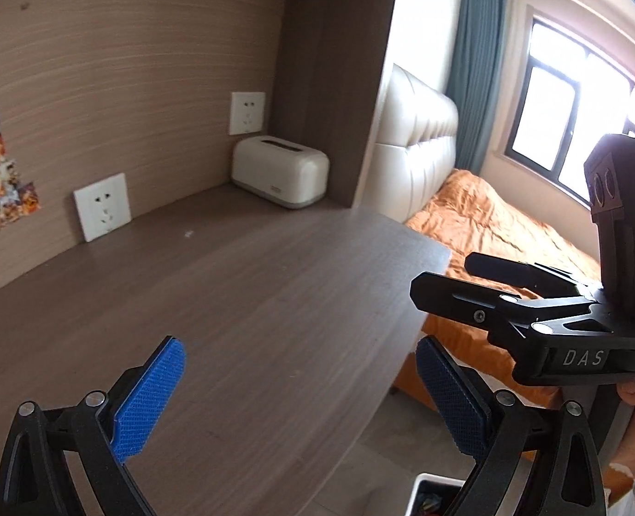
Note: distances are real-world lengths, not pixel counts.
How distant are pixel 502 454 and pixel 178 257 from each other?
0.374m

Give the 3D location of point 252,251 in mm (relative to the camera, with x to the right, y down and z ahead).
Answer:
(-88, -9, 377)

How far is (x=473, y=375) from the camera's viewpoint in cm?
7.9

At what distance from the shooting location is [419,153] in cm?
97.5

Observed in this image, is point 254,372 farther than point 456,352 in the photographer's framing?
No

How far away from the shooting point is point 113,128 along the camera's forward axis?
0.948 ft

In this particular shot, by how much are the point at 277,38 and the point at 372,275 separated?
48.9cm

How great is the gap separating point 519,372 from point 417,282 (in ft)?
0.222

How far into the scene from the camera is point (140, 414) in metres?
0.065

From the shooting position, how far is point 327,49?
0.413 m

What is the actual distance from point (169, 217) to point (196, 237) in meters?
0.077

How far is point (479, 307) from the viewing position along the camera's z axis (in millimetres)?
102

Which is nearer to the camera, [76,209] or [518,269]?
[518,269]

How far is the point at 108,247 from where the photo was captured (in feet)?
1.068

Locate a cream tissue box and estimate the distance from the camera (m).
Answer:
(279, 177), 0.462 m

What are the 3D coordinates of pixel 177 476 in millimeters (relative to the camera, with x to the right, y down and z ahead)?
(-100, 161, 143)

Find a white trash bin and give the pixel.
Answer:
(408,506)

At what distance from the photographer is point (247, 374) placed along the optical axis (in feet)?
0.759

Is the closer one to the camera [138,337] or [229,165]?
[138,337]
